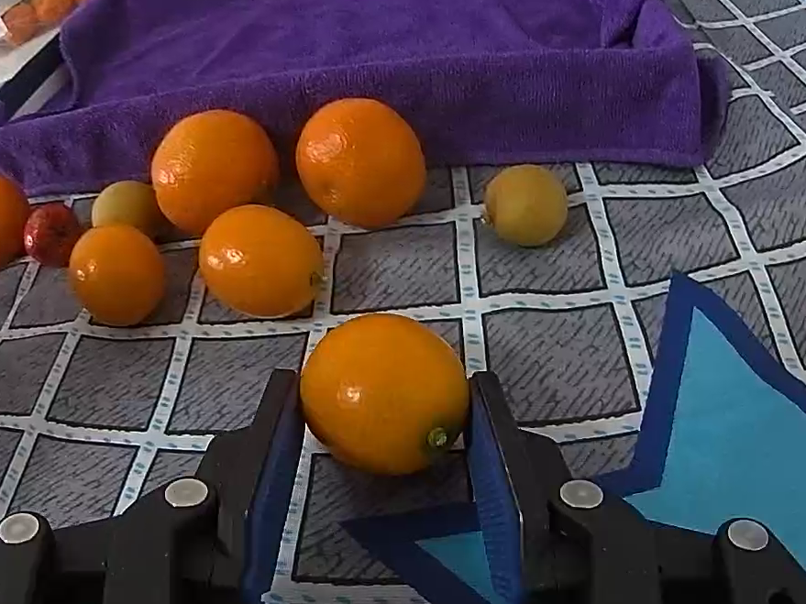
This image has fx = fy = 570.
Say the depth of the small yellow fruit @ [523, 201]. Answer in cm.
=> I'd estimate 15.3 centimetres.
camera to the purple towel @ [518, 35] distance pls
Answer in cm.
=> 22.6 centimetres, roughly.
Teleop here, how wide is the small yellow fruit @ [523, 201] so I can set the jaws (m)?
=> Just about 0.023 metres.
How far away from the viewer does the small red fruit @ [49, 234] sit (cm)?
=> It's 18.6 centimetres away.
